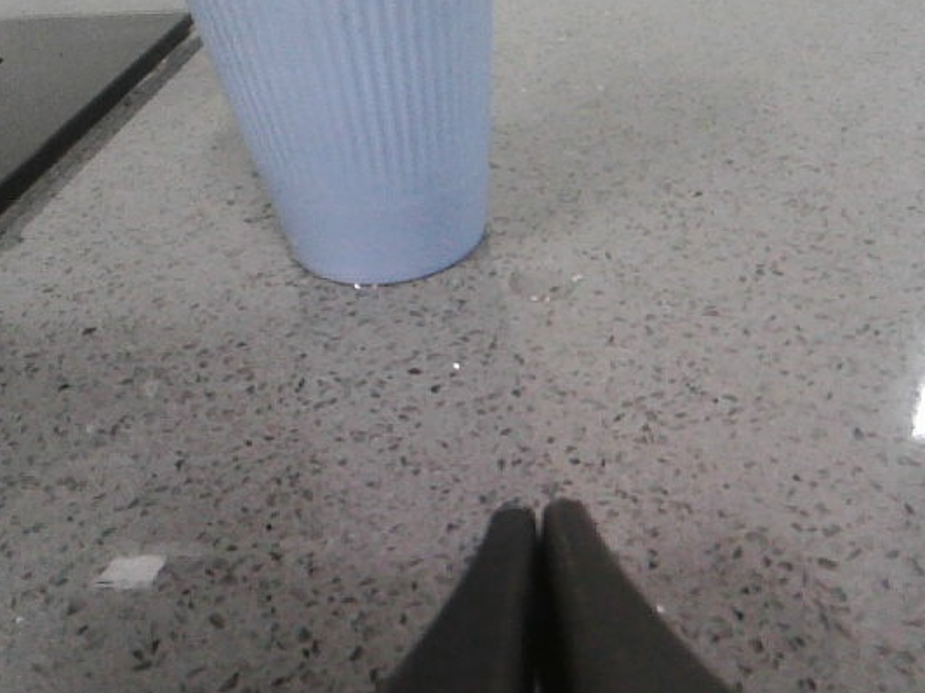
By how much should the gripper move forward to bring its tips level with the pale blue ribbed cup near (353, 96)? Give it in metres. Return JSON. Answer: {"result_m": 0.102}
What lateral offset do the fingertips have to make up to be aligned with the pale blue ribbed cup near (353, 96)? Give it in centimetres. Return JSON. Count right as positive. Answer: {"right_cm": -4.2}
